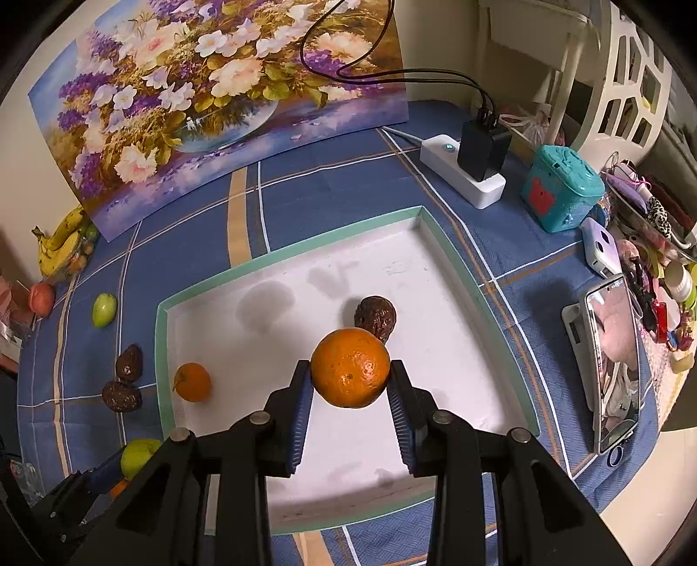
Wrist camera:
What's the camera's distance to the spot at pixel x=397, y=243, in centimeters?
26 centimeters

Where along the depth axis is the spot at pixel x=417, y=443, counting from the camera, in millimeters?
70 millimeters

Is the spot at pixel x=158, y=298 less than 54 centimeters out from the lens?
yes

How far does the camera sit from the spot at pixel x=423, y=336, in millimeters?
215 millimeters

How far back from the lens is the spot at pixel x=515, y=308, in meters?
0.21 meters

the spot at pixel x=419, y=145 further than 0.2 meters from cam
yes

